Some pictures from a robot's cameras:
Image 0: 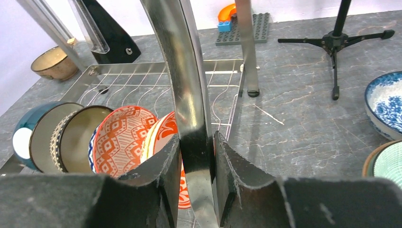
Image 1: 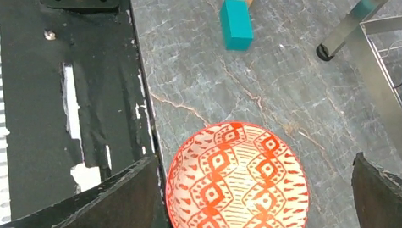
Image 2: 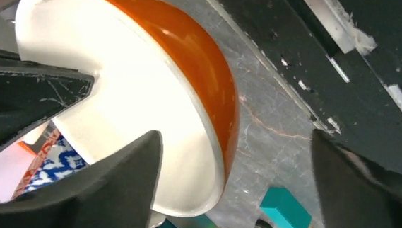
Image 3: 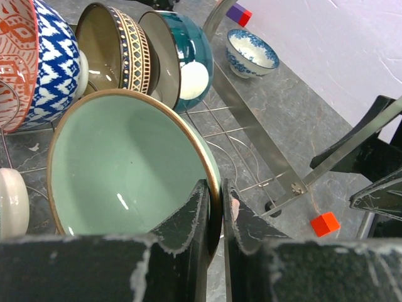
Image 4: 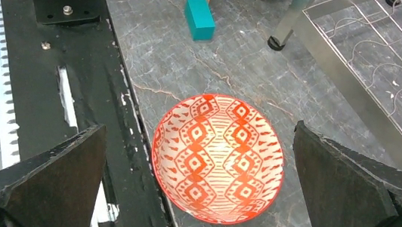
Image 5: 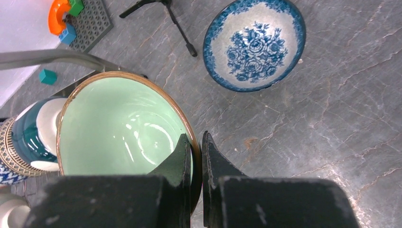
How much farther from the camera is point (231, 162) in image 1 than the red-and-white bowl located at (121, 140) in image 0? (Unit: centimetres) 7.5
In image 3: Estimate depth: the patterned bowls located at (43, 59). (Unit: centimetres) 20.5
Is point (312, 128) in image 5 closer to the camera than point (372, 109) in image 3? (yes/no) yes
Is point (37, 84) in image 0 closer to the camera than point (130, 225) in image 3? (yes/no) no
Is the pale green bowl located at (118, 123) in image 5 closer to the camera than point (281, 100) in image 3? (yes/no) yes
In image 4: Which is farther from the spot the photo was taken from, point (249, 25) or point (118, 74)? point (249, 25)
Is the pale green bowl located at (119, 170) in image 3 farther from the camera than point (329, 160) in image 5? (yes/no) no
